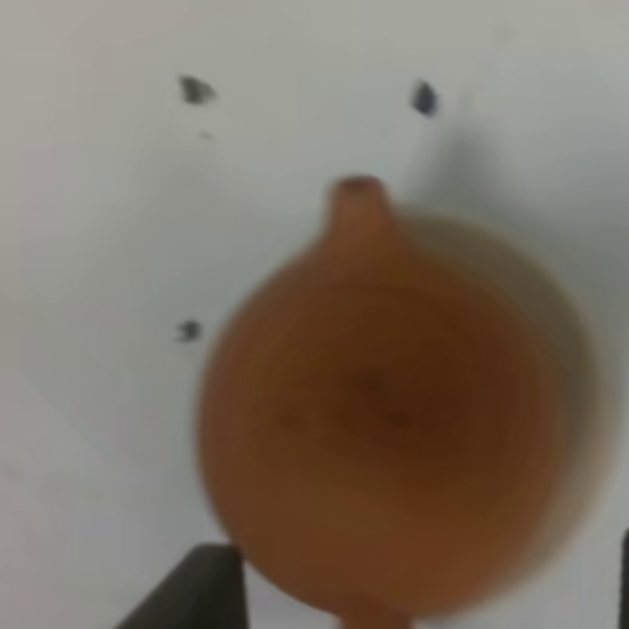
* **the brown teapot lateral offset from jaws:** left by 0.3 cm
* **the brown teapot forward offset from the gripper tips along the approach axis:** 6.3 cm
